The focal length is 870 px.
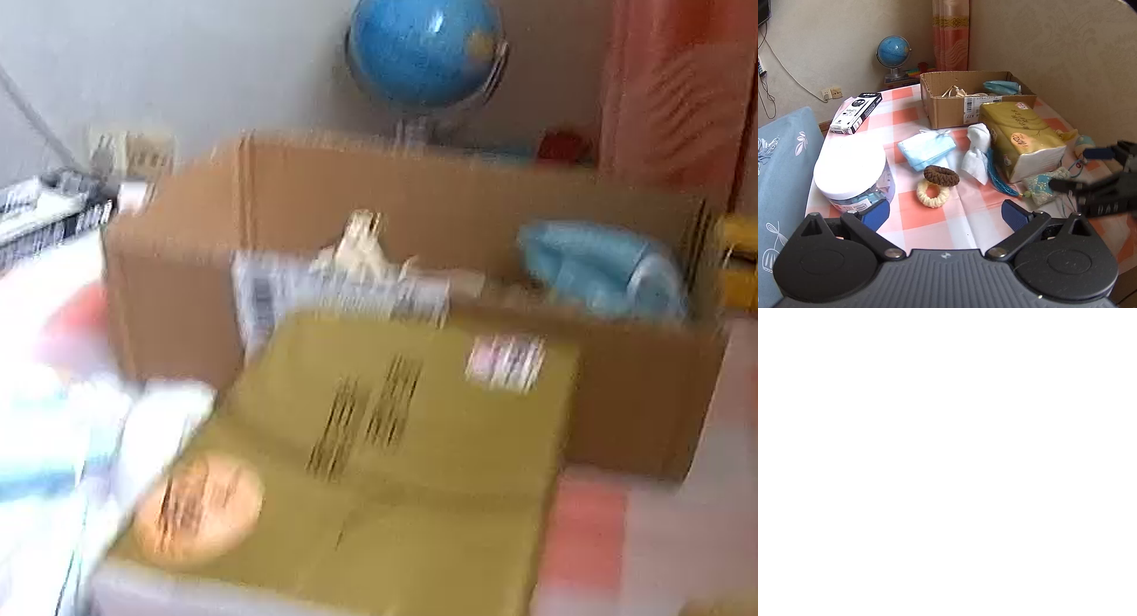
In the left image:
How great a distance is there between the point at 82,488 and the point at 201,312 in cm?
7.7

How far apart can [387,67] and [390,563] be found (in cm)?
100.4

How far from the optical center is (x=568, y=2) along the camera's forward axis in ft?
3.95

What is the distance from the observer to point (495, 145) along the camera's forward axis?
4.259ft

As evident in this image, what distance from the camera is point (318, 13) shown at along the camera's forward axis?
4.243 ft

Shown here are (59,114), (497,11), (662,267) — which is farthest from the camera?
(59,114)

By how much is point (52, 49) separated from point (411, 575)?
1.45 m

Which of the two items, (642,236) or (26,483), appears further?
(642,236)

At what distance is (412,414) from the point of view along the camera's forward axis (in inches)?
8.85

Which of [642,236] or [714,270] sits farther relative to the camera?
[642,236]

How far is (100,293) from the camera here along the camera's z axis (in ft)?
1.43

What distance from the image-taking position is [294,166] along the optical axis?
0.43 meters

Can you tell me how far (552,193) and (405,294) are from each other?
0.444 feet

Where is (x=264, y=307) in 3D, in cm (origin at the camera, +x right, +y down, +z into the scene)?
(-4.0, -0.1, 30.6)

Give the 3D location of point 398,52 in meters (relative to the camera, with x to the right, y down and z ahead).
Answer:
(0.023, -0.332, 1.094)

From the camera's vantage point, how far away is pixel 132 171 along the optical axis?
1476mm

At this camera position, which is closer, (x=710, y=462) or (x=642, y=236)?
(x=710, y=462)

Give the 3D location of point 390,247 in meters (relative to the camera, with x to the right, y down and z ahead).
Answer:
(0.005, -0.030, 0.424)

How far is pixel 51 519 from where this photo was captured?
0.807ft

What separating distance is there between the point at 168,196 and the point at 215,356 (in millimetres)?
83

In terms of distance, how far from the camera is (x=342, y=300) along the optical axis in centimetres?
29.3

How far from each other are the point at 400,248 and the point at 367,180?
0.121 ft

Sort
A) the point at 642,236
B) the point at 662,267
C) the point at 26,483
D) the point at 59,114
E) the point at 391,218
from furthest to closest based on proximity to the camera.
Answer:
the point at 59,114 → the point at 391,218 → the point at 642,236 → the point at 662,267 → the point at 26,483
